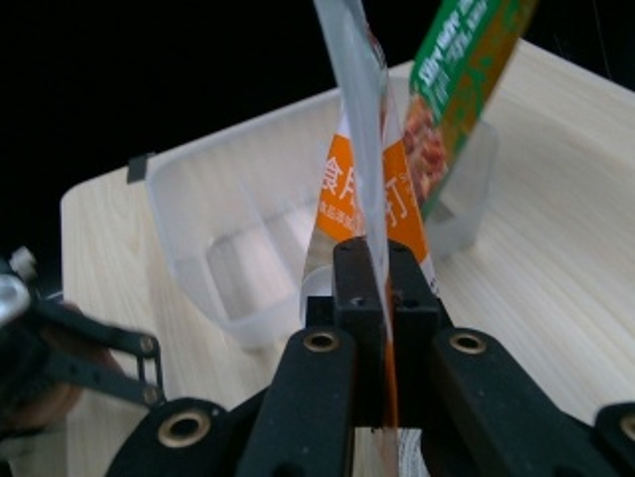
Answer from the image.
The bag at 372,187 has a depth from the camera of 8.0 cm.
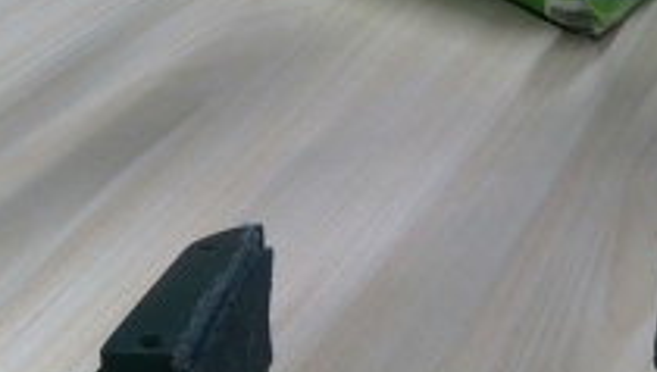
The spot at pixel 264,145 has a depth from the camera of 23.5 cm.
